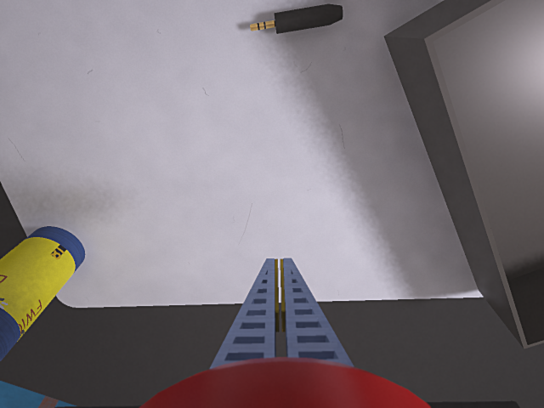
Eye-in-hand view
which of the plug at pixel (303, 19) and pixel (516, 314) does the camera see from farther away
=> Pixel (516, 314) is deeper.
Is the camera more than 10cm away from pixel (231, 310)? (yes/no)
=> Yes.
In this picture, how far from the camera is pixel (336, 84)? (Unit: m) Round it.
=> Maybe 0.20m.
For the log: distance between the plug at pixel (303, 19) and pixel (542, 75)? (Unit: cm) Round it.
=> Close to 15cm.
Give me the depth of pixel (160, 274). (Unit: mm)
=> I'd say 270mm.
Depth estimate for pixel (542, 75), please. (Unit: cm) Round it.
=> Roughly 19cm from the viewpoint.
